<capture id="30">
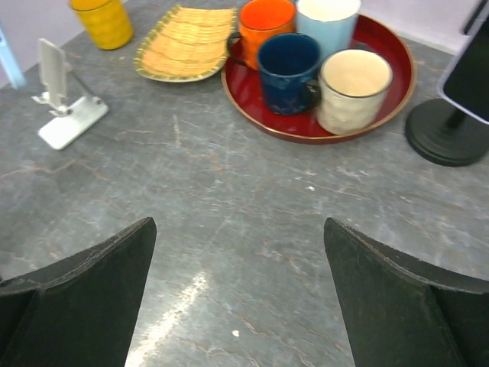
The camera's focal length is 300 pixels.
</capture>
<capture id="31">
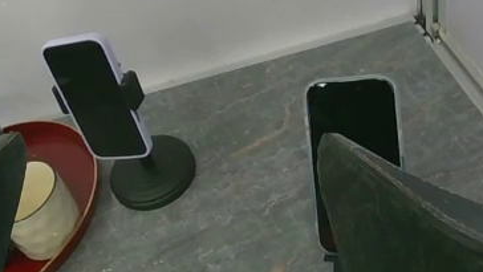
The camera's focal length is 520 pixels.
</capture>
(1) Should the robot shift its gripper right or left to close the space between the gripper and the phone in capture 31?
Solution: left
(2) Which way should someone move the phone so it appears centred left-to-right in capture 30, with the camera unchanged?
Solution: left
